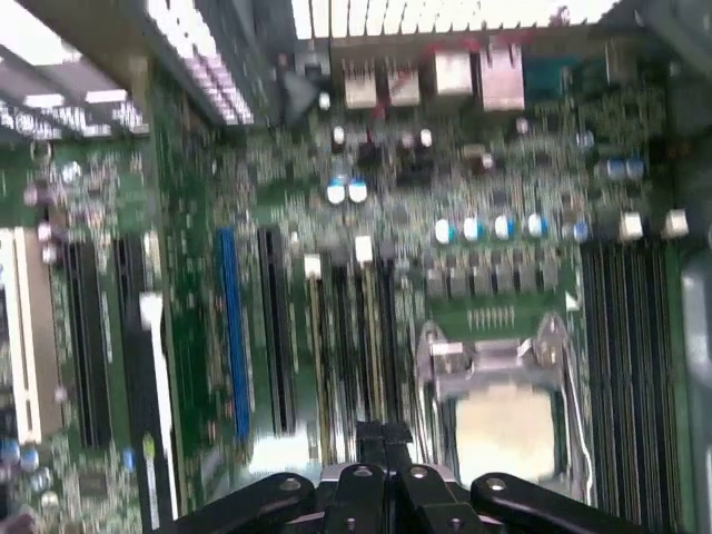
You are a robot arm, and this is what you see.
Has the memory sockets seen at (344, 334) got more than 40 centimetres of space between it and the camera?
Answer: Nope
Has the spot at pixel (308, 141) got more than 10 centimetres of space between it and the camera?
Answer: Yep
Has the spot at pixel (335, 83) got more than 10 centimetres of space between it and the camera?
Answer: Yep
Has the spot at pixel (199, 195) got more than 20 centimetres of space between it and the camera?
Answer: Nope
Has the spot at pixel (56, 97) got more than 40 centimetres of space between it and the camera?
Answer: Nope
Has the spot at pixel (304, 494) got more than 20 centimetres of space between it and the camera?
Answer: Nope
